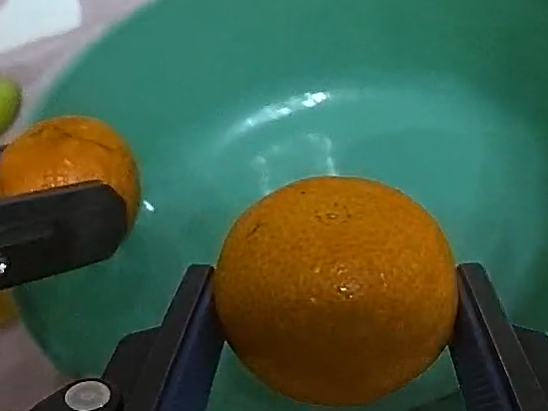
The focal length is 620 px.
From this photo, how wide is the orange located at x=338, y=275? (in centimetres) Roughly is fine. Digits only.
4
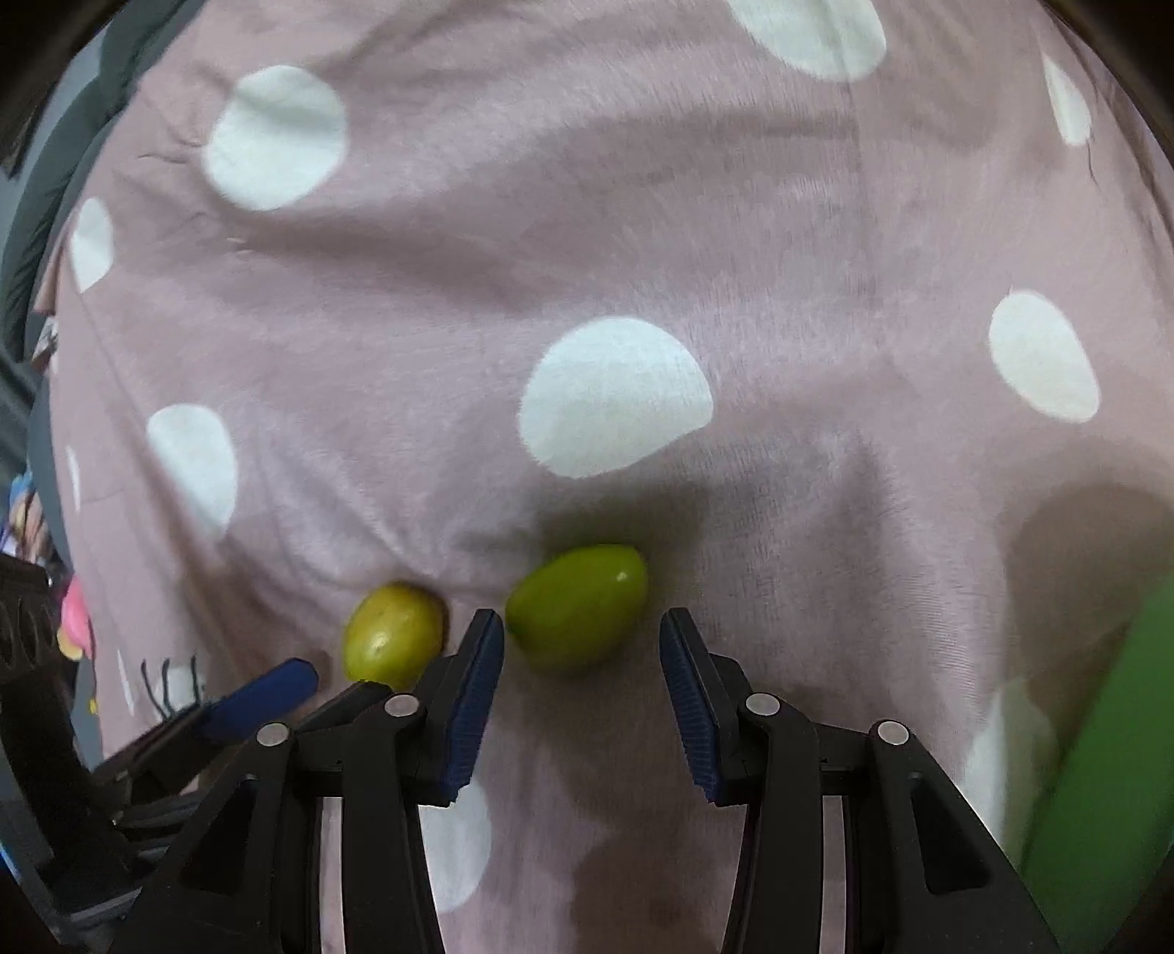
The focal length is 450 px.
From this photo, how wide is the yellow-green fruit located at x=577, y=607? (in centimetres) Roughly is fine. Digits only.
4
